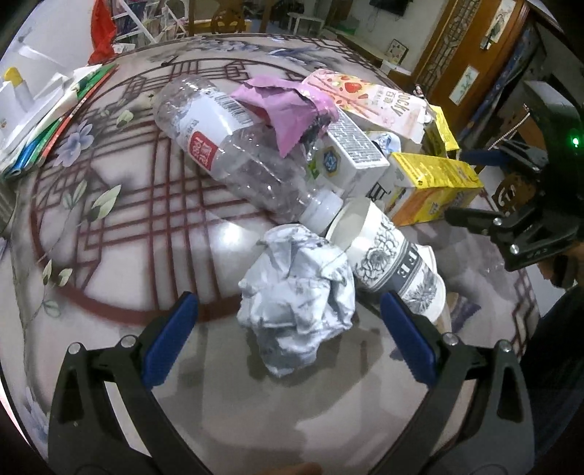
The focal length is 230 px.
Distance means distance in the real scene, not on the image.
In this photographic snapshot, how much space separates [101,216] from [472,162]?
366 mm

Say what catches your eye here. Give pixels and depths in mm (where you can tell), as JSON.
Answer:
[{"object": "pink wrapper", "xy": [288, 110], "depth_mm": 119}, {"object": "clear plastic bottle", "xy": [241, 154]}, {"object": "patterned table", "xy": [110, 227], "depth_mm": 137}, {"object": "paper cup", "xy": [391, 263], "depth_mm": 117}, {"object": "crumpled paper ball", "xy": [298, 296], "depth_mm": 92}]

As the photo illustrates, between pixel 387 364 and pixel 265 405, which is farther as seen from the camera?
pixel 387 364

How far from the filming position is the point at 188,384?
102 mm

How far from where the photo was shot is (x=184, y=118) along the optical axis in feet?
0.437

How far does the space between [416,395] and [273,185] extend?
0.192m

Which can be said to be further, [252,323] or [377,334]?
[377,334]

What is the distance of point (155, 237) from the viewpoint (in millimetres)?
143

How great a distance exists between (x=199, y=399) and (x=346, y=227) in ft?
0.463

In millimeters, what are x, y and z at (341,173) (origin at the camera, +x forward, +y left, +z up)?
(147, -35, 38)

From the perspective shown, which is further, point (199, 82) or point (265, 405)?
point (199, 82)

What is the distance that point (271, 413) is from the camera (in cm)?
10.3

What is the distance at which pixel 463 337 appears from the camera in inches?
5.73

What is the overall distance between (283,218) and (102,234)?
0.148m

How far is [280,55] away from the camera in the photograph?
355 mm

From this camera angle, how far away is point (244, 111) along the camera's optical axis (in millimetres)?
141

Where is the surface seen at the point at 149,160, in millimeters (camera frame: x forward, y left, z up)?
(174, 132, 64)

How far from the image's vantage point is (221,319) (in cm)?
12.7
